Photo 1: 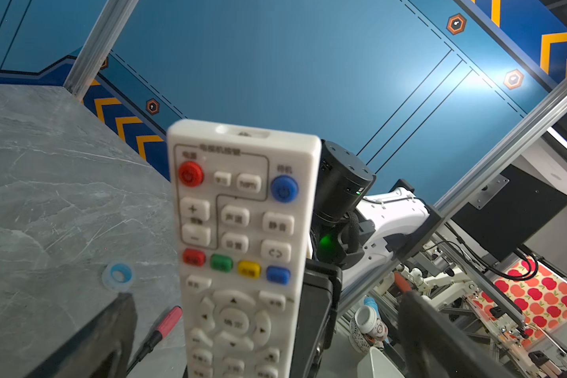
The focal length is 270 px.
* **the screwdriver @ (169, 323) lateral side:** left
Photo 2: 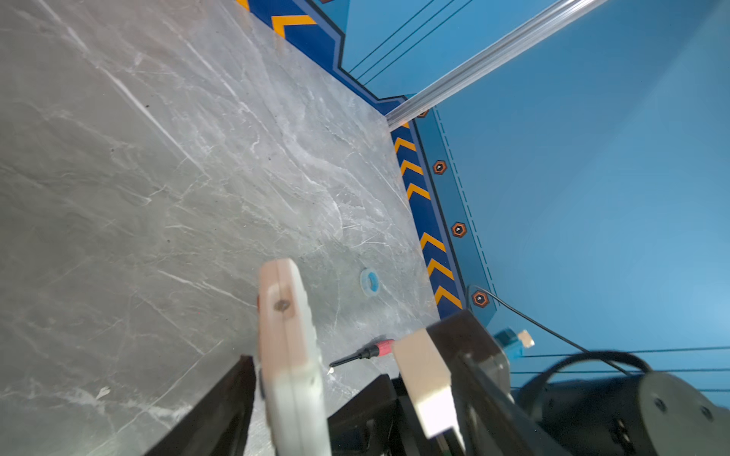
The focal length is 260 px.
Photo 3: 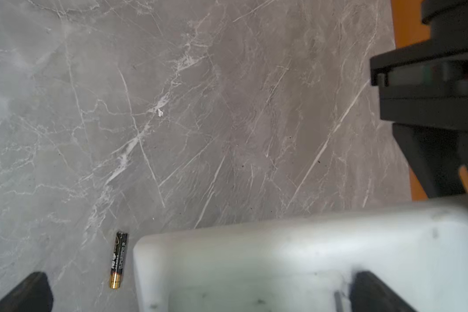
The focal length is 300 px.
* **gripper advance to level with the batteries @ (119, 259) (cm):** 12.6
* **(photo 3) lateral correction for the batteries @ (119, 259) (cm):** 7.6 to the left
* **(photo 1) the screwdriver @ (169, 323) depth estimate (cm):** 44.1
